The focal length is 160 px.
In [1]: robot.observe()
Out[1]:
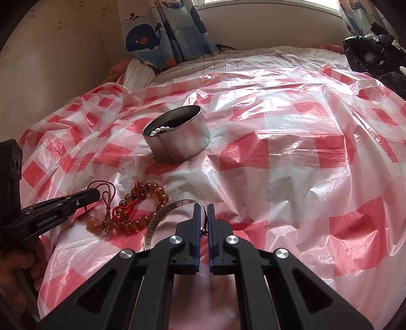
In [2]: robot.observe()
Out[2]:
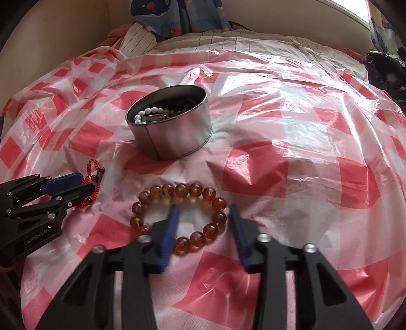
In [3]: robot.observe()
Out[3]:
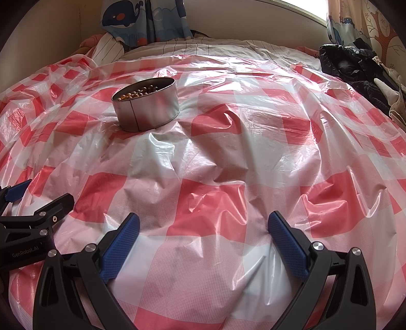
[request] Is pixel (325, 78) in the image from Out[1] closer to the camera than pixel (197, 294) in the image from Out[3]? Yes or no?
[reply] No.
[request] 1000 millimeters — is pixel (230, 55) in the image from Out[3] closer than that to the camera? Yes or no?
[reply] Yes.
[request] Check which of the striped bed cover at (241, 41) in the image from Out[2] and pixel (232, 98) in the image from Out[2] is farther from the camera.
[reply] The striped bed cover at (241, 41) in the image from Out[2].
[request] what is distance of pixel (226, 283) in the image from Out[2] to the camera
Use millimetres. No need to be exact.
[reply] Around 85 millimeters.
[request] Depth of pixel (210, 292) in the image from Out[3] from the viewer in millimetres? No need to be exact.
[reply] Around 63 millimeters.
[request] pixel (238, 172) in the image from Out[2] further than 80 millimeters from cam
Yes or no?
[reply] Yes.
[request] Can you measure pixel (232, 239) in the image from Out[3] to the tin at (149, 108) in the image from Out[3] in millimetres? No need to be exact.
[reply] Around 171 millimeters.
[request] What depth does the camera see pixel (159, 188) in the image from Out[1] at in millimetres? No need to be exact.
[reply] Around 171 millimeters.
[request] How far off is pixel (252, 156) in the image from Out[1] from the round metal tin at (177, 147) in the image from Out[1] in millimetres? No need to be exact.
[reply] Around 98 millimeters.
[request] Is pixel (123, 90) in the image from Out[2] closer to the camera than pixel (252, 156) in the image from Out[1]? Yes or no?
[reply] No.
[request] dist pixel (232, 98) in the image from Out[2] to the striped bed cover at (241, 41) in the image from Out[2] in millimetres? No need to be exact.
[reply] Around 495 millimeters.
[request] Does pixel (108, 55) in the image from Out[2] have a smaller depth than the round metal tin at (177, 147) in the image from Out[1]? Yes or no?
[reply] No.
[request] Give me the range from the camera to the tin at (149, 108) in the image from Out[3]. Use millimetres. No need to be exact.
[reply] Around 181 millimeters.
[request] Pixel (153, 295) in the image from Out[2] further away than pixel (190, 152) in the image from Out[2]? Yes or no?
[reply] No.
